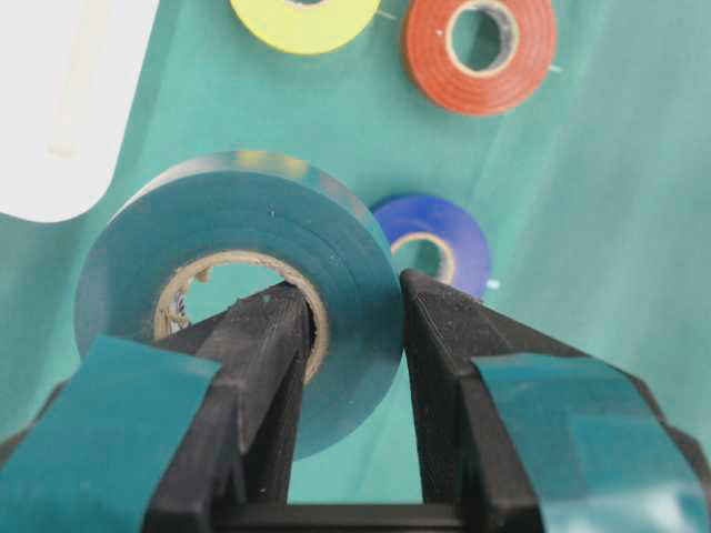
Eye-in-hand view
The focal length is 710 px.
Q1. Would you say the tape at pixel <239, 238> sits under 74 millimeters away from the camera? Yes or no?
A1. No

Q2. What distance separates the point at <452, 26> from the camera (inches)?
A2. 13.6 inches

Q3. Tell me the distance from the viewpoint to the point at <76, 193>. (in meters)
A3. 0.331 meters

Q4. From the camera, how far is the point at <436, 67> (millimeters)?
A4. 349 millimeters

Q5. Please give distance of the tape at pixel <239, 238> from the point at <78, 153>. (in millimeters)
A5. 249 millimeters

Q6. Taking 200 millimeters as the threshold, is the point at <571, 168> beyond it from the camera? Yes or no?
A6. Yes

